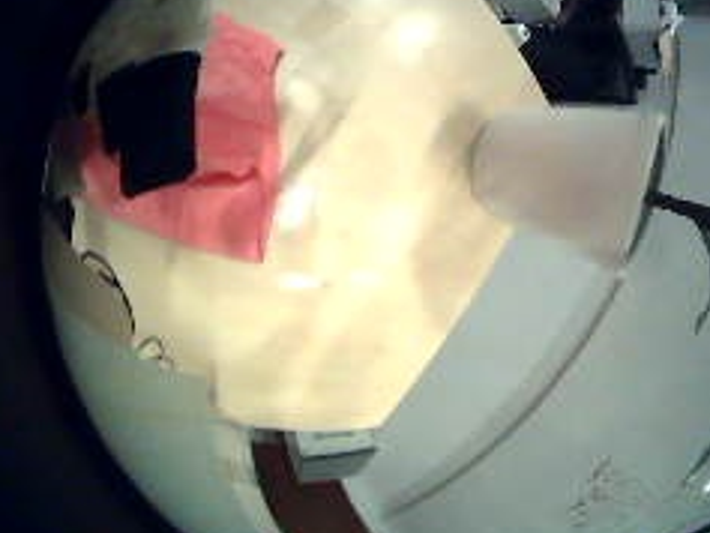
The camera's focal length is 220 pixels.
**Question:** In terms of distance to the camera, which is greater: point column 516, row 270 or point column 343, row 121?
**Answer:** Point column 516, row 270

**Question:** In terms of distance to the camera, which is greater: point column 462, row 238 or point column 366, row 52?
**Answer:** Point column 462, row 238

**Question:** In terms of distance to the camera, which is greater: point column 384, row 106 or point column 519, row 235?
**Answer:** Point column 519, row 235

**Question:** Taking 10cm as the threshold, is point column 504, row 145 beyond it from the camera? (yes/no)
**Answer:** Yes

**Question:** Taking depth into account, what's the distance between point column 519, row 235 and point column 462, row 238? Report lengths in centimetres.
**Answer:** 60.7cm

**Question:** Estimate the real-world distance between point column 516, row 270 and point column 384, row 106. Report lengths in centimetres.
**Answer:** 77.1cm

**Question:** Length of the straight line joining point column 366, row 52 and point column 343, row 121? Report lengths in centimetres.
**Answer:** 7.5cm

